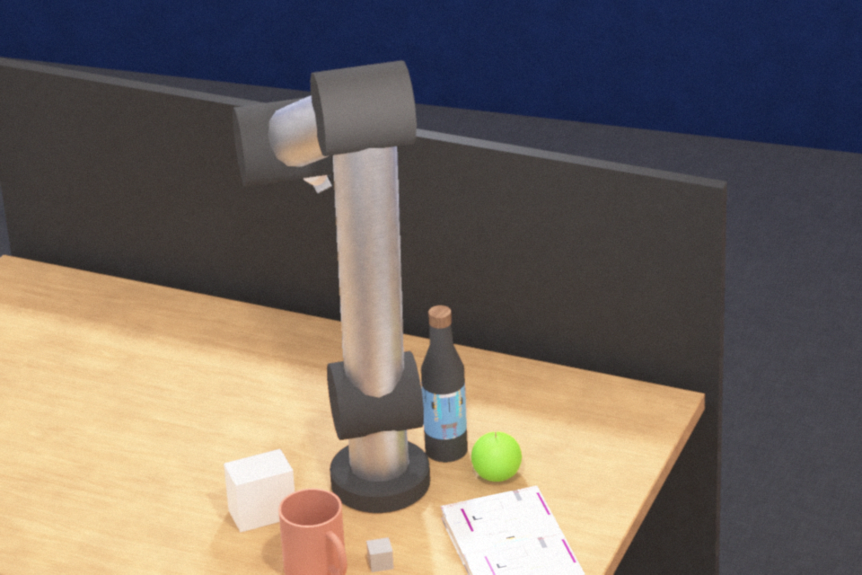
Can you measure the block at (258, 489) to the mug at (312, 533)? Tell me briefly.
Somewhere around 0.5 ft.
Estimate the distance that separates the bottle at (444, 393) and the point at (274, 510). Tell me briefly.
Just about 0.9 ft.
What's the distance from my viewpoint to the block at (258, 489)? Tell me briefly.
Close to 11.9 ft.
